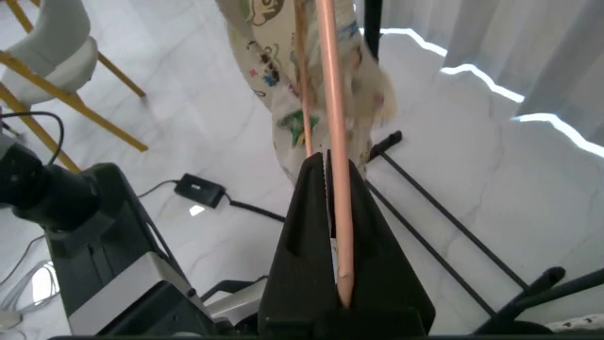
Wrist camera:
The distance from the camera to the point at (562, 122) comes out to 120 centimeters.
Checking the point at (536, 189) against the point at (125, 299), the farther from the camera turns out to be the point at (536, 189).
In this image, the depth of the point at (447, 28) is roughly 141 centimeters.
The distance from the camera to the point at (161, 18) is 208 centimeters.
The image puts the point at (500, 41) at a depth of 124 centimeters.
